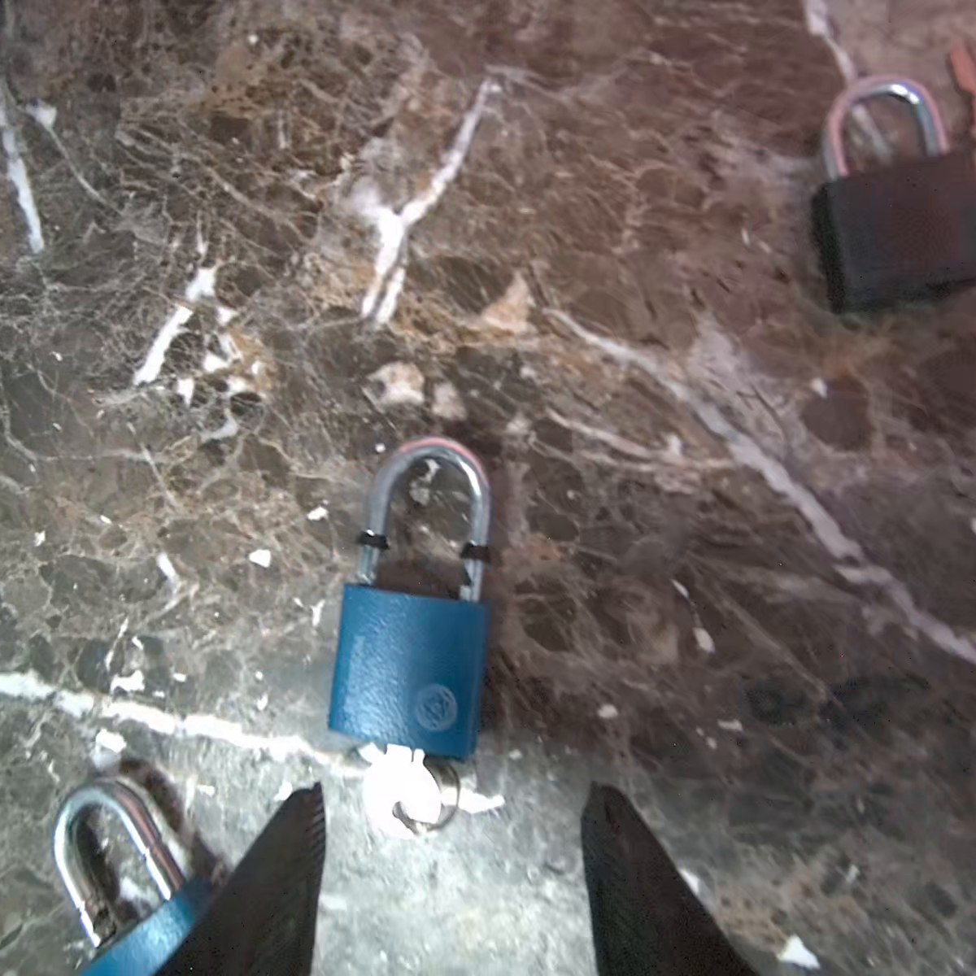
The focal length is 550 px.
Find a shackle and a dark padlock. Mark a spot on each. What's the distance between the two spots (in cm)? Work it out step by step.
Shackle: pixel (431, 449), depth: about 14.1 cm
Dark padlock: pixel (903, 232), depth: about 12.3 cm
Offset across the image: about 11.6 cm
Depth offset = 14.1 - 12.3 = 1.8 cm
Total distance = sqrt(offset across the image^2 + depth offset^2) = sqrt(11.6^2 + 1.8^2) = 11.7 cm
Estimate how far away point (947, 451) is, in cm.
13.0
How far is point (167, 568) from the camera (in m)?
0.158
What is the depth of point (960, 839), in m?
0.124
